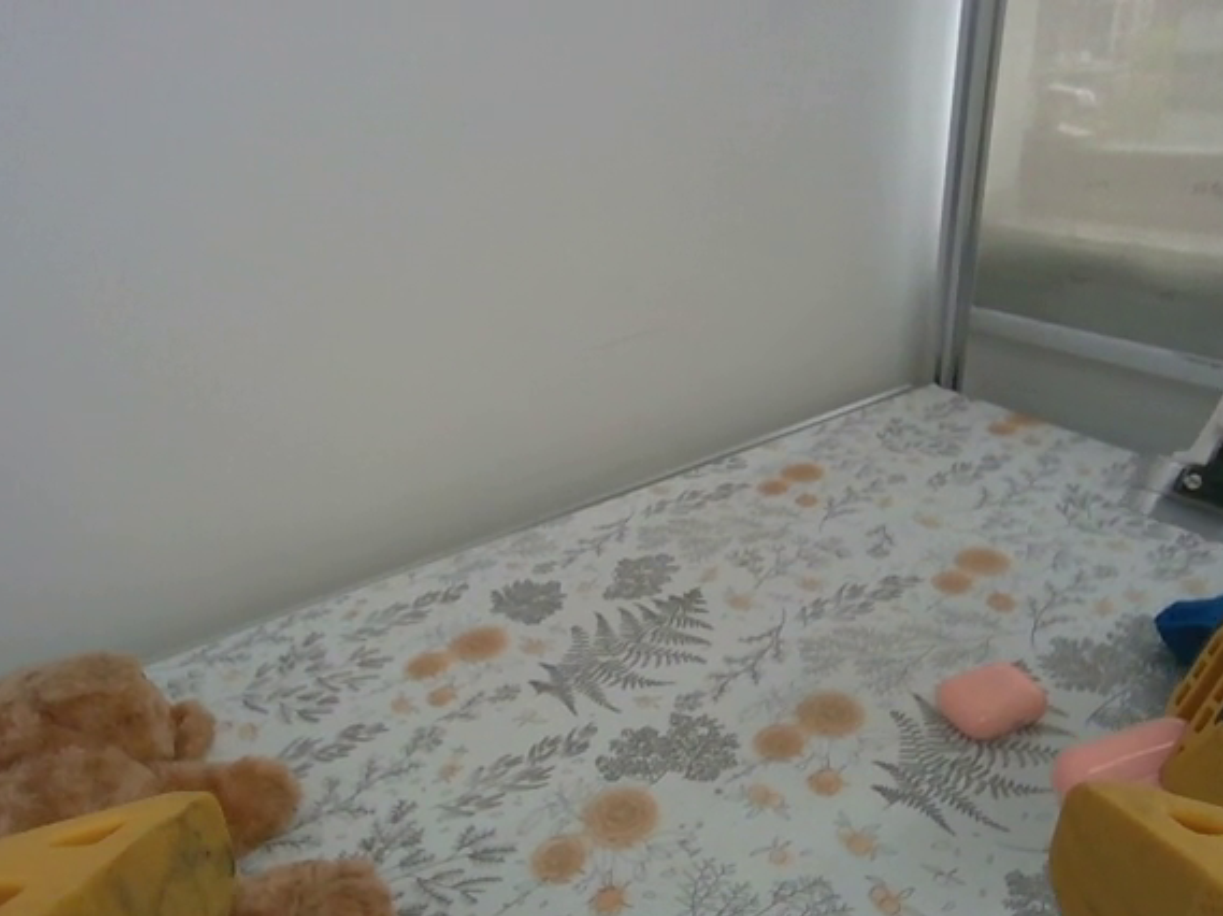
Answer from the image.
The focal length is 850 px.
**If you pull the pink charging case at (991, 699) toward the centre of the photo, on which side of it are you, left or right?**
Left.

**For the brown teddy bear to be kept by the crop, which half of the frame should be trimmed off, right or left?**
Right.

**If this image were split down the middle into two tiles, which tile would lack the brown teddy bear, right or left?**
Right.

